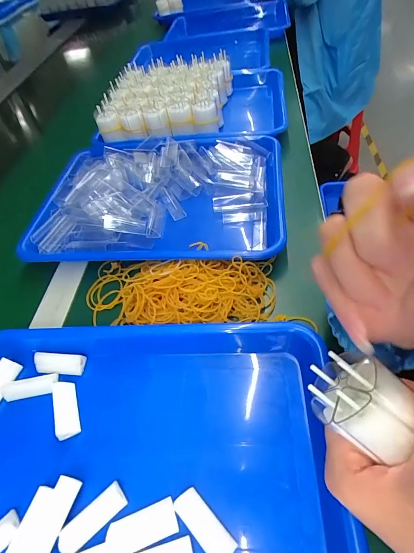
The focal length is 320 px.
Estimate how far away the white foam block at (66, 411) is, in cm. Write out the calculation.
Edges: (64, 381), (68, 438)
Physical size ≈ 4.9 cm
Apparent size = √((68 - 64)² + (438 - 381)²) = 57 px
Depth = focal length · physical size / apparent size = 320 · 4.9 / 57 = 27.5 cm
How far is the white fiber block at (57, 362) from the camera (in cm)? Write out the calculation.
Edges: (33, 362), (85, 365)
Physical size ≈ 4.9 cm
Apparent size = √((85 - 33)² + (365 - 362)²) = 52 px
Depth = focal length · physical size / apparent size = 320 · 4.9 / 52 = 30.2 cm
